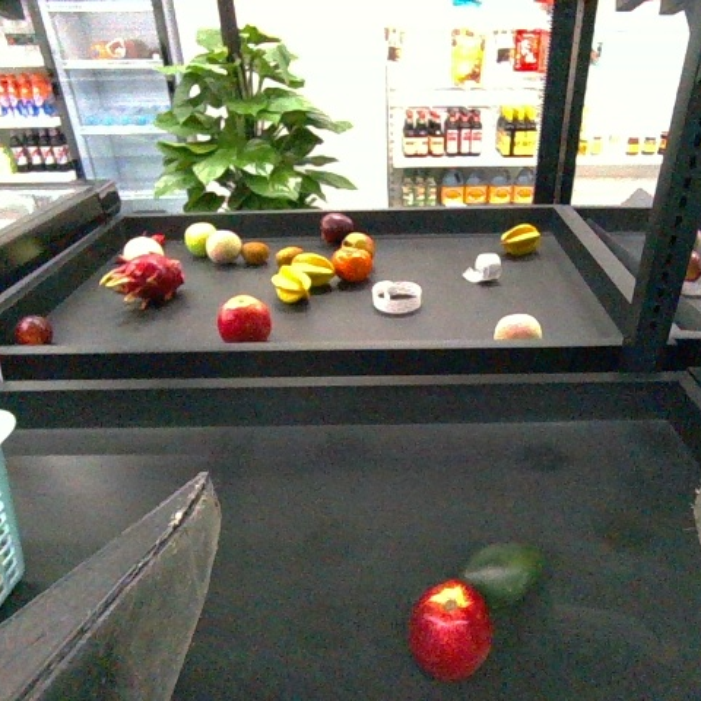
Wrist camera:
Operator: Distance from the end of the fingers to the red apple near (450,630), please. Measure in cm. Number only.
Robot: 45.0
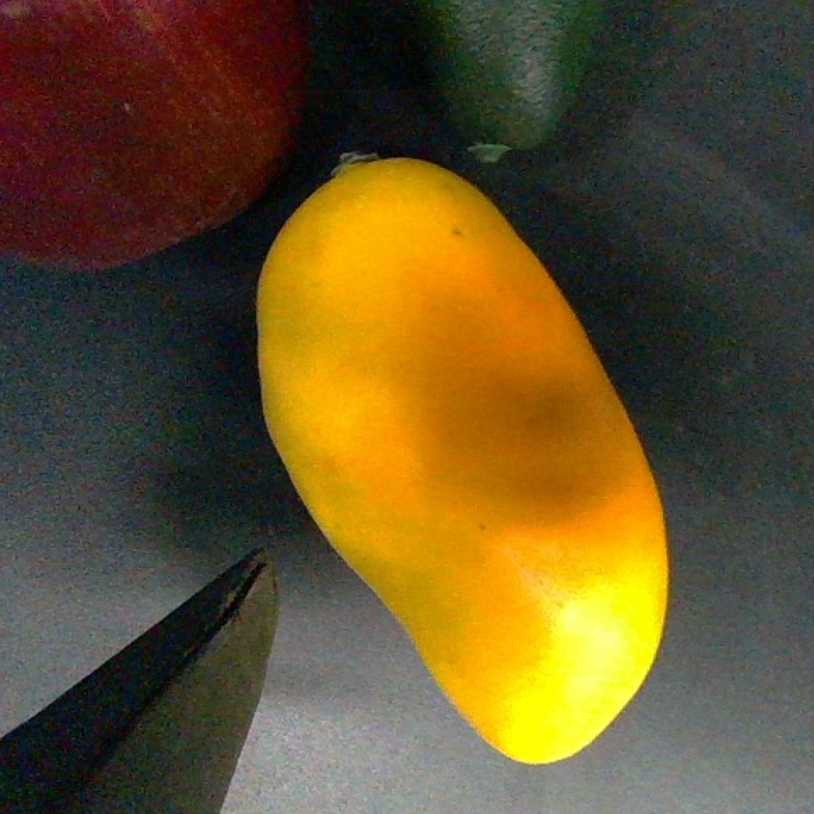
Operator: Distance from the end of the fingers to the mango near (460,448), please. Measure in cm. Number only.
Robot: 2.1
